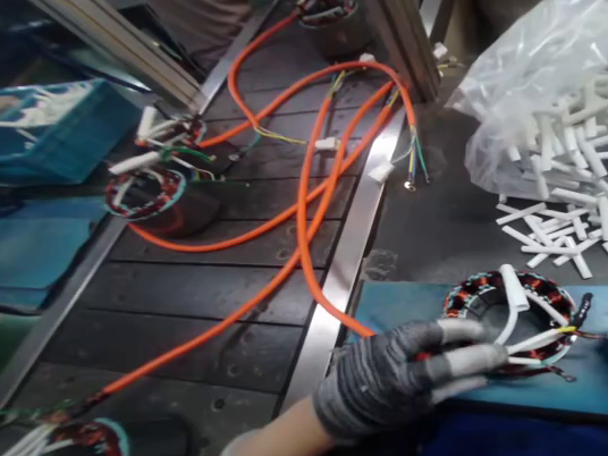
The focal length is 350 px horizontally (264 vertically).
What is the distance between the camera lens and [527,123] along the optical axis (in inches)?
11.04

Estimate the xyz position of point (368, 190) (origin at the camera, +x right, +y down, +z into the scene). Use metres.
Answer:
(0.091, -0.074, 0.540)

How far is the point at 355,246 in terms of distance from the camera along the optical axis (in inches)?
19.26

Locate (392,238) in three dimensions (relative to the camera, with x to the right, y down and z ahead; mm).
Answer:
(109, 15, 463)

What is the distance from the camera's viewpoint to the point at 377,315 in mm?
405

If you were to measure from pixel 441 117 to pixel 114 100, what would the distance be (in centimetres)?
69.7

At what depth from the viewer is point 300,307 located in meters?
0.479

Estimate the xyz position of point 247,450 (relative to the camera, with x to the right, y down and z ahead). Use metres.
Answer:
(-0.046, 0.230, 0.290)

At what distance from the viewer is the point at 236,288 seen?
22.11 inches

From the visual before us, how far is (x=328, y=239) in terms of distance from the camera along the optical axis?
0.526m

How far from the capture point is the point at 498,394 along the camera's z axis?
286 mm

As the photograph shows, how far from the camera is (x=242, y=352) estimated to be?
1.600 feet

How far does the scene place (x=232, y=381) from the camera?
46.6 cm
